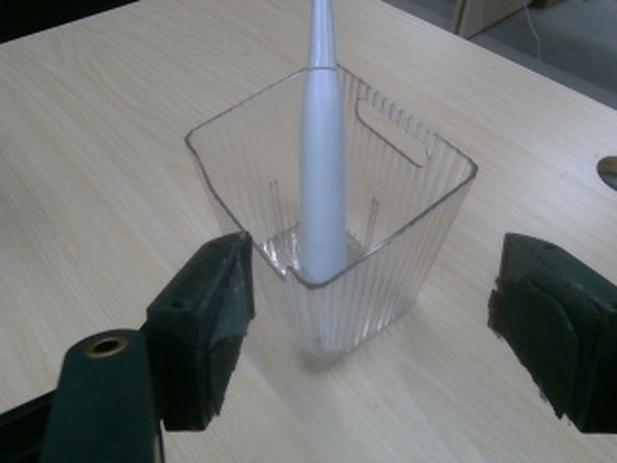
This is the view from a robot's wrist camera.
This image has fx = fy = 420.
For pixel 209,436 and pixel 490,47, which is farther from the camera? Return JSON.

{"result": "pixel 490,47"}

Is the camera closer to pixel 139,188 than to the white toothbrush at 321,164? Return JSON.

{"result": false}

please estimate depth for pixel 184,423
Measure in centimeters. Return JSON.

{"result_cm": 7.2}

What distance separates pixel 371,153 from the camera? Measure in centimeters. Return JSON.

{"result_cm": 23.2}

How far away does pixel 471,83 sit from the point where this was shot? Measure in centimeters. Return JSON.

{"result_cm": 41.0}

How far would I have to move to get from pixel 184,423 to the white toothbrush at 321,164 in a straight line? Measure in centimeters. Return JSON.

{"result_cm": 15.8}

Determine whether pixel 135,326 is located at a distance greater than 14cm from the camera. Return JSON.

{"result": true}

